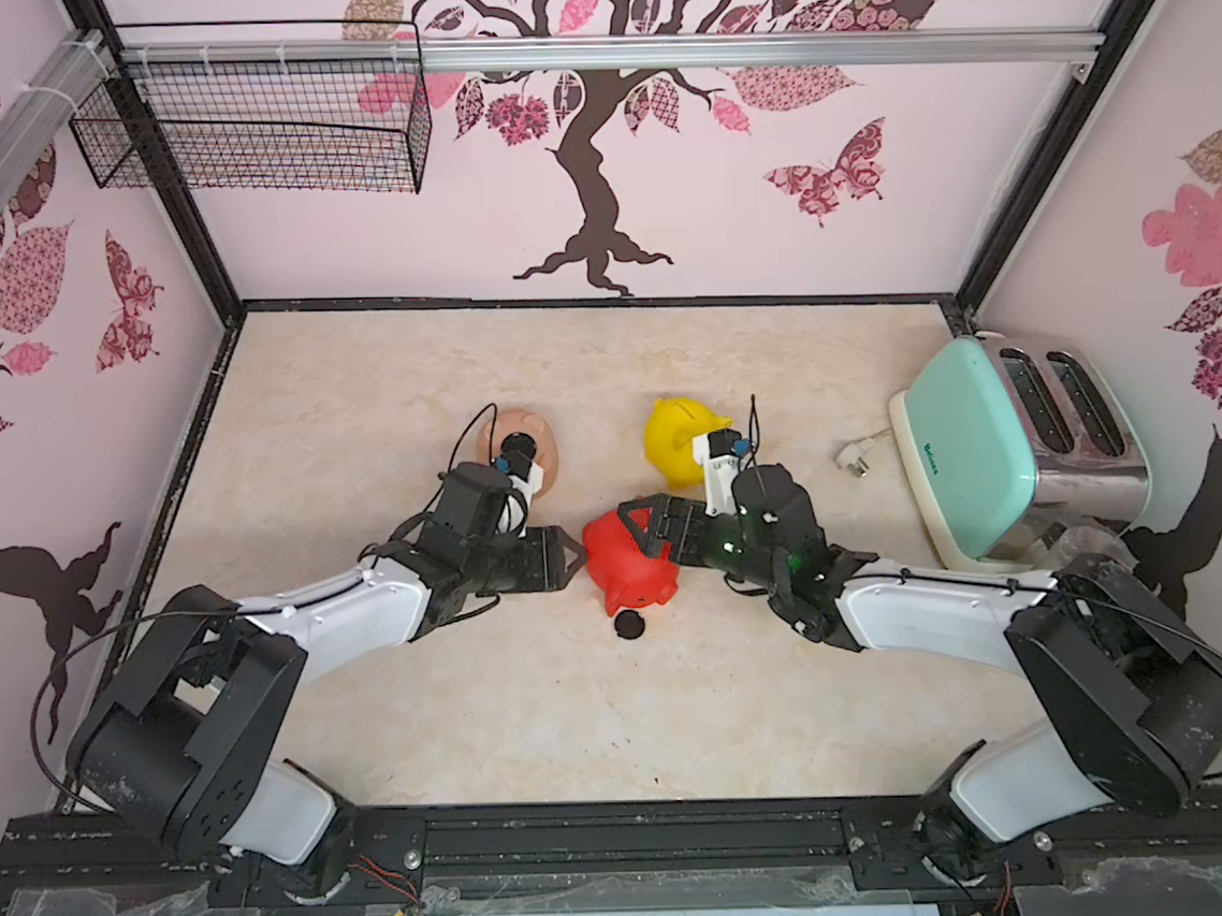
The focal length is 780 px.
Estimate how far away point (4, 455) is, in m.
0.753
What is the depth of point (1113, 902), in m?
0.734
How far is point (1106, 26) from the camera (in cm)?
92.7
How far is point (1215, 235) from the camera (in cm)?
81.6
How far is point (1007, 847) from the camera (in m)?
0.636
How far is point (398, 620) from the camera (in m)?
0.617
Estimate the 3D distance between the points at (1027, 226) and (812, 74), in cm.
41.4
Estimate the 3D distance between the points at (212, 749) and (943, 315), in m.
1.167
